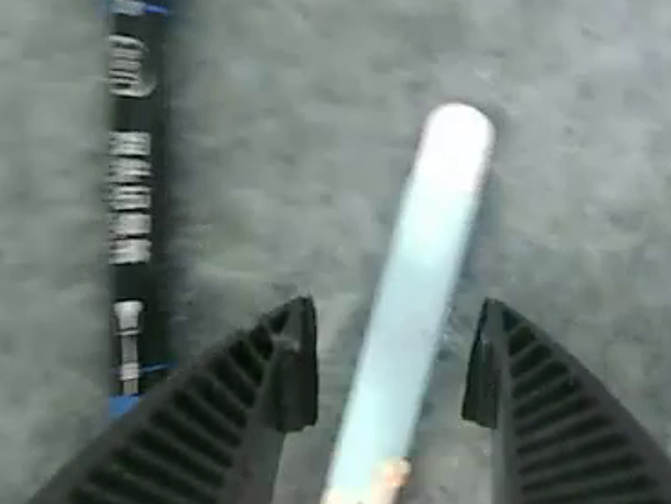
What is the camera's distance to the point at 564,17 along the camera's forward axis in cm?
14.7

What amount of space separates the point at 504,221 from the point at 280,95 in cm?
4.9

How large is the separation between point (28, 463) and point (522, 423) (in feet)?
0.35

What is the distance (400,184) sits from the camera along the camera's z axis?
15.3 cm

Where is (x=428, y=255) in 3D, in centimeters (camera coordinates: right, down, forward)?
(1.6, 0.1, 14.4)

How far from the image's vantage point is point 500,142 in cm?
14.9

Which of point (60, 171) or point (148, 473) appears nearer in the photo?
point (148, 473)

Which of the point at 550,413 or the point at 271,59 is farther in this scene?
the point at 271,59

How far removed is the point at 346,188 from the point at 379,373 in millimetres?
35

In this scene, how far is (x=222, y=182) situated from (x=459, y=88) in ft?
0.16

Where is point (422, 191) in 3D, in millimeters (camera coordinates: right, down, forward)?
(15, -11, 144)

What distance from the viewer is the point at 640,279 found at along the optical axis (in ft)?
0.48

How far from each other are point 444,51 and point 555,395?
0.07 m

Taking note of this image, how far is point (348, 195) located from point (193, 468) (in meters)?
0.07

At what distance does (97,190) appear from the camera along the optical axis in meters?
0.16

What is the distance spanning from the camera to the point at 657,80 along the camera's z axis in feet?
0.47

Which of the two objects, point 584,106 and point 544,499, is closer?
point 544,499

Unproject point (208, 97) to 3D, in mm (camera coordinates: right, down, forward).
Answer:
(-25, -30, 159)

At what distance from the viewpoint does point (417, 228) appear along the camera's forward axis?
145 mm

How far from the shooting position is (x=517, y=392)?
11.1 centimetres

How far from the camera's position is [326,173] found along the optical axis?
0.510ft
